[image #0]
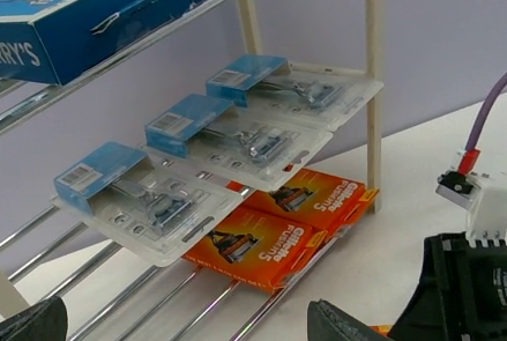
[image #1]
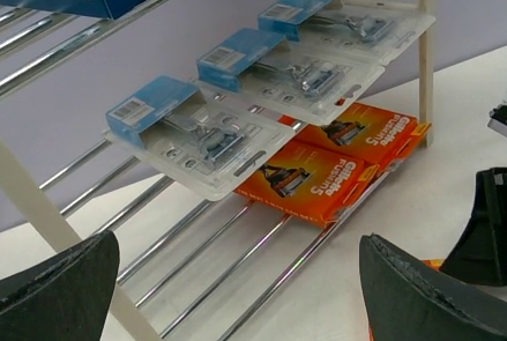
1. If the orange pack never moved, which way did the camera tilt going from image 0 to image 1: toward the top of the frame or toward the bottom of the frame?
Toward the bottom of the frame
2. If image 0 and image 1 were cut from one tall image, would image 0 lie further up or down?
Up
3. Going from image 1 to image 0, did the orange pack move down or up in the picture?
Down
